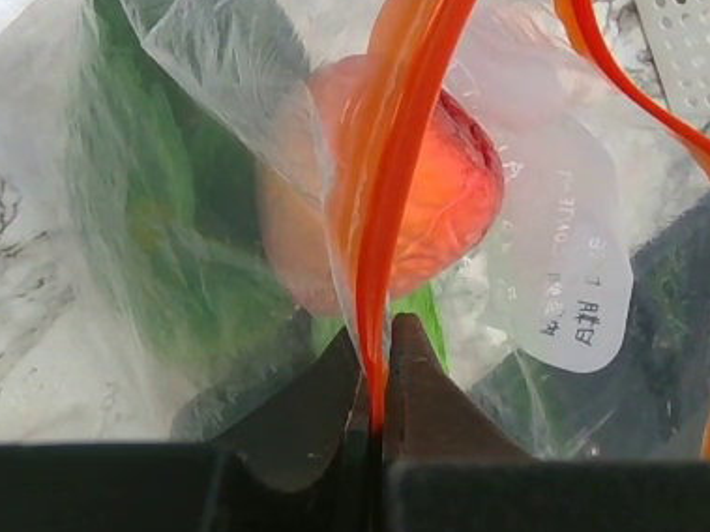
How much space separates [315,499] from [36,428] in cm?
29.7

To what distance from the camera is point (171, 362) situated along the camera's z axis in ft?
1.081

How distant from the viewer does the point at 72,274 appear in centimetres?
31.7

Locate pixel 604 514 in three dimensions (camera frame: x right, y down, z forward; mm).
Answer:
(11, 11, 32)

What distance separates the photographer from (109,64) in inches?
11.98

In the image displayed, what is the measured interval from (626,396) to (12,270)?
0.394 m

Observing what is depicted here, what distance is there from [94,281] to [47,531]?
0.999ft

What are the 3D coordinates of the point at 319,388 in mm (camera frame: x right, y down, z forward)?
(-5, 16, 100)

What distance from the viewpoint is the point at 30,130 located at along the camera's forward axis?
302mm

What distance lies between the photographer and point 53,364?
1.042ft

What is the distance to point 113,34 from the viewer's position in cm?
30.2

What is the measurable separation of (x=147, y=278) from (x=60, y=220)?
42mm

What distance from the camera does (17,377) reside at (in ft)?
1.020

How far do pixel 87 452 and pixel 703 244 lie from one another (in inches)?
22.34

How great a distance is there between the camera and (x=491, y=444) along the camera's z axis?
0.262 ft

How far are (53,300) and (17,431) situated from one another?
5.5cm

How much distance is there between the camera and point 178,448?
0.119 feet

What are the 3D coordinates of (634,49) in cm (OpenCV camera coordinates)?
(19.2, -14.9, 48.6)
